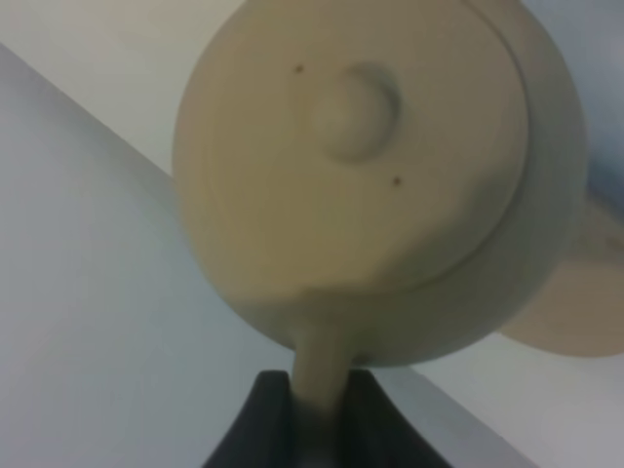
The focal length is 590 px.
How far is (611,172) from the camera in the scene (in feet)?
0.805

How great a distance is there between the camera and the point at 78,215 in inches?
18.01

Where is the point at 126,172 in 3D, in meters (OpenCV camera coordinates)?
(-0.145, -0.046, 0.468)

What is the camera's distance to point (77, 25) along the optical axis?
0.405 m

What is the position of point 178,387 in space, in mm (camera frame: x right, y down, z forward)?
(-107, 127, 482)

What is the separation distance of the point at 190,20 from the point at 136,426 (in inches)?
12.32

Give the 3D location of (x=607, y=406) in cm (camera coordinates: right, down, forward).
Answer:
(17.3, 10.2, 34.9)

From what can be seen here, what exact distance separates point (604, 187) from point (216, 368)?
33.5 cm

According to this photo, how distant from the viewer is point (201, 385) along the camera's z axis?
1.593 feet

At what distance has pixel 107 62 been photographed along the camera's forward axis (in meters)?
0.415

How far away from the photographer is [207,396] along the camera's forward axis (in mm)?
487

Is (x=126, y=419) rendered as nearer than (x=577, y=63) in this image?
No

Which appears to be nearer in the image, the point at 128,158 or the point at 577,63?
the point at 577,63

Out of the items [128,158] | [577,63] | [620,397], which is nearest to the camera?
[577,63]

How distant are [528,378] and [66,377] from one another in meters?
0.340

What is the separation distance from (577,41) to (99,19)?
0.301 meters

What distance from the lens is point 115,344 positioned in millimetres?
472

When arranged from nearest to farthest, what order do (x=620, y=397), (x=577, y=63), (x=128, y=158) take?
(x=577, y=63), (x=620, y=397), (x=128, y=158)

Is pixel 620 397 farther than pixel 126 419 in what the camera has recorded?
No

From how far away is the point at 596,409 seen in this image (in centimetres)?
36.0

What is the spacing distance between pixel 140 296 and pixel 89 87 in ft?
0.541

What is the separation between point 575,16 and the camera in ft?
0.682
